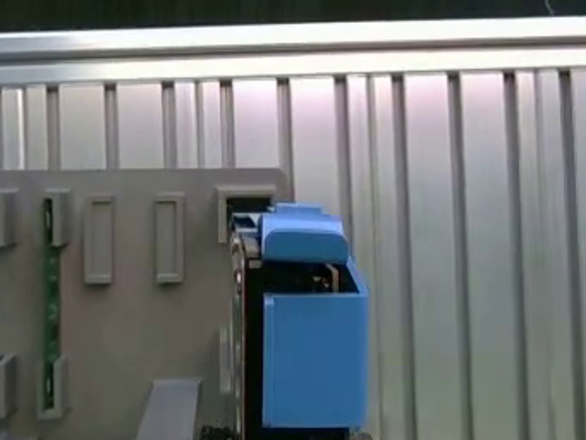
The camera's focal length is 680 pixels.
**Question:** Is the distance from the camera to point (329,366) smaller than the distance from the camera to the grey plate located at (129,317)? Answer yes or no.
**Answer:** Yes

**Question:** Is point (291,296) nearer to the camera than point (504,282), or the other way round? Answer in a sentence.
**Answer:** Measured from the camera, the closer of point (504,282) and point (291,296) is point (291,296).

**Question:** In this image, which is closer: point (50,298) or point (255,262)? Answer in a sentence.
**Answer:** Between point (50,298) and point (255,262), the one more in the foreground is point (255,262).

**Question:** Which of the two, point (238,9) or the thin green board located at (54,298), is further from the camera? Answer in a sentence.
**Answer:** Seen from the camera, of point (238,9) and the thin green board located at (54,298) the further one is point (238,9).

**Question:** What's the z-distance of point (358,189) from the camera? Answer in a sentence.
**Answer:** The estimated depth of point (358,189) from the camera is 47.4 cm.

